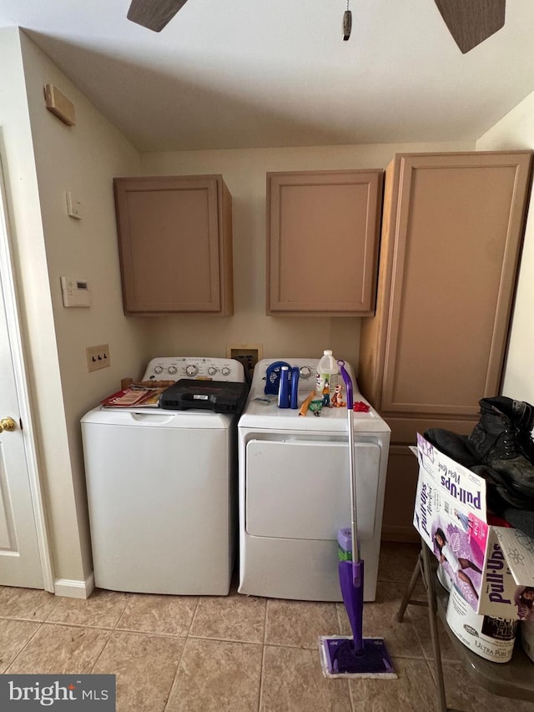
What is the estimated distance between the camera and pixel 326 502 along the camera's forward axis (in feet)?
4.28

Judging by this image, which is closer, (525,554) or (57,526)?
(525,554)

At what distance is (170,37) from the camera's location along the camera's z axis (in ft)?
3.48

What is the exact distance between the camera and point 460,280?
4.75 ft

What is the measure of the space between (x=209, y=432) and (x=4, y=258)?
1.10m

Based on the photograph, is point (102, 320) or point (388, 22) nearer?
point (388, 22)

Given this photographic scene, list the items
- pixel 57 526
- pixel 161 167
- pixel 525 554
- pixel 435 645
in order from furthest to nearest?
pixel 161 167 > pixel 57 526 > pixel 435 645 > pixel 525 554

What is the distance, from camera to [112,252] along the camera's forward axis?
5.23ft

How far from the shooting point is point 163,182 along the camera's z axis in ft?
5.17

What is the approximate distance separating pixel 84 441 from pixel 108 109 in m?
1.66

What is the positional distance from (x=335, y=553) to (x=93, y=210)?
2056 mm

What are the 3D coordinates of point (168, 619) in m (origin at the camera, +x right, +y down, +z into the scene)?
(-0.46, 1.23, 1.33)

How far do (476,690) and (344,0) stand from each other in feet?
8.14

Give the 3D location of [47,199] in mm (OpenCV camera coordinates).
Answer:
(-895, -637, 1168)

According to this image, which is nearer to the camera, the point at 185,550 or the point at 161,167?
the point at 185,550

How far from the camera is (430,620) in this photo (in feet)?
3.27

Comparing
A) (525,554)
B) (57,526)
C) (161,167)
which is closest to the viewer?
(525,554)

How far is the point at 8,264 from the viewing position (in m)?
1.16

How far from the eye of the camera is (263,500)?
1315 millimetres

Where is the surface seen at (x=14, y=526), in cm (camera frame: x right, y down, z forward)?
(-124, 83, 140)

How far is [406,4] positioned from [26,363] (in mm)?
1928

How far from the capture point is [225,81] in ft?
4.18

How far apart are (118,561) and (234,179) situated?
227cm
